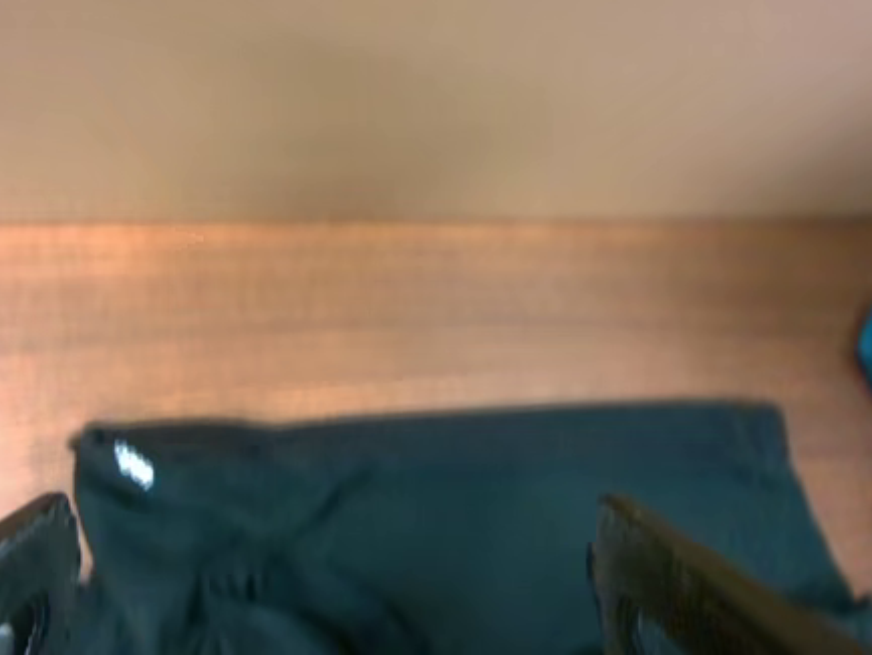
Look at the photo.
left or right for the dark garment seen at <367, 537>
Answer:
I'd say right.
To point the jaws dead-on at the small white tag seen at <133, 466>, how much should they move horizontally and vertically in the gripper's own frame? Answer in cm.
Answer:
Move the gripper 12.1cm to the left and 18.8cm down.
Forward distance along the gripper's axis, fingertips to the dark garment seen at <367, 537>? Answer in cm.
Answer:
About 23.8cm, forward only.
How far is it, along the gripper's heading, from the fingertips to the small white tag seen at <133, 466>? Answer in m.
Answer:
Approximately 0.228m.
